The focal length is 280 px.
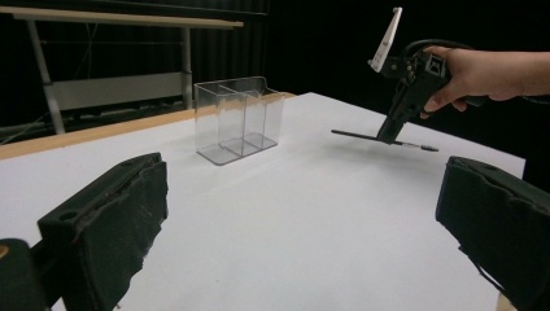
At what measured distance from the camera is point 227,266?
0.802 ft

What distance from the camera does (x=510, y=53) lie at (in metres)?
0.35

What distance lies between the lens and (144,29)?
76.20 inches

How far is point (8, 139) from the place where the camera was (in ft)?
5.39

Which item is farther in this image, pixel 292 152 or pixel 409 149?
pixel 409 149

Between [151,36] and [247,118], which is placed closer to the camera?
[247,118]

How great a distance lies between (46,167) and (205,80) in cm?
232.3

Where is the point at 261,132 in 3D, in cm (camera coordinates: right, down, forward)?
(-2.1, -3.6, 43.3)

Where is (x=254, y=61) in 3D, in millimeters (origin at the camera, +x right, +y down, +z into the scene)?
(-202, -946, 2814)

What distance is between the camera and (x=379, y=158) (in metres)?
0.47

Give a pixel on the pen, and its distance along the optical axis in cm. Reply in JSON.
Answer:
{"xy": [357, 134], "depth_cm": 54.1}

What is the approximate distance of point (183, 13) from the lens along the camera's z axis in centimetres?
113.6

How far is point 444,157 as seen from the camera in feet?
1.66

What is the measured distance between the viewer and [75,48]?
1.74m

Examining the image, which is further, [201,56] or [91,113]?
[201,56]

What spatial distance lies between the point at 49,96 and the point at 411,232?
5.623ft

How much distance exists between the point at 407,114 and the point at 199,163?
30.8 centimetres

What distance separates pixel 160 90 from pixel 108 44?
1.558ft
